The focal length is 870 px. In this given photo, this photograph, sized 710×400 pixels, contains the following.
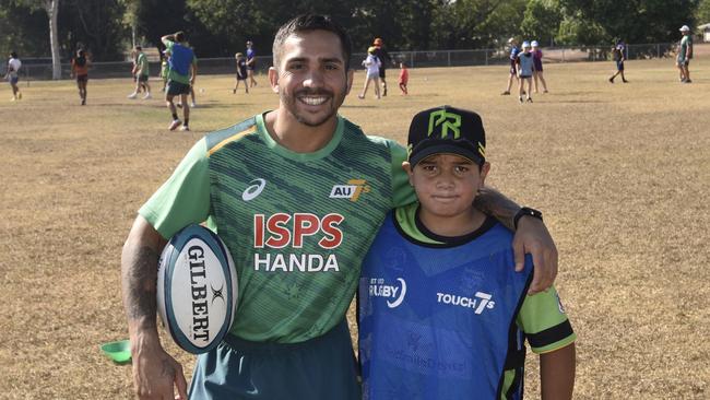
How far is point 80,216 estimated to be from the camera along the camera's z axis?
35.1 feet

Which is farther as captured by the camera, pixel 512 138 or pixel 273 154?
pixel 512 138

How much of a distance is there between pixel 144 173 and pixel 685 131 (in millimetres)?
10566

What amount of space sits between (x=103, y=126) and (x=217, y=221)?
67.4 feet

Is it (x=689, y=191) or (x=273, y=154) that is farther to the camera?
(x=689, y=191)

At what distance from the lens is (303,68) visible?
3162mm

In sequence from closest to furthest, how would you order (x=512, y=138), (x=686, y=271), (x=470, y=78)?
(x=686, y=271), (x=512, y=138), (x=470, y=78)

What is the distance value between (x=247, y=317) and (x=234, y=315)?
0.20 feet

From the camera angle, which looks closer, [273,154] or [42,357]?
[273,154]

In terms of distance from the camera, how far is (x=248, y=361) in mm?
3123

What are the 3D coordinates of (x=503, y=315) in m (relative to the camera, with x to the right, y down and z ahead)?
(0.51, 0.39, 2.96)

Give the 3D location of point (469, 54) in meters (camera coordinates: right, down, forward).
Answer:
(8.42, -10.76, 64.00)

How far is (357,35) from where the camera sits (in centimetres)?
6806

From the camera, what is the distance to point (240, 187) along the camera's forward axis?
3.07 metres

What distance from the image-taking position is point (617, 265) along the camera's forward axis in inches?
313

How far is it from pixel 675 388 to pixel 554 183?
6943mm

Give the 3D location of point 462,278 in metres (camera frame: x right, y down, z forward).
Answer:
(0.37, 0.27, 2.97)

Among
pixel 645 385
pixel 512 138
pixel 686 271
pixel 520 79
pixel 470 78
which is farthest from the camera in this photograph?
pixel 470 78

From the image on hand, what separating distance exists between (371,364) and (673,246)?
245 inches

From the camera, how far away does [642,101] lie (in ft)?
83.1

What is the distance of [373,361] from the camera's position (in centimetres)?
310

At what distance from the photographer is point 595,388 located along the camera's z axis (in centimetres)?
535

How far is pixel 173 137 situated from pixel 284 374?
54.3ft
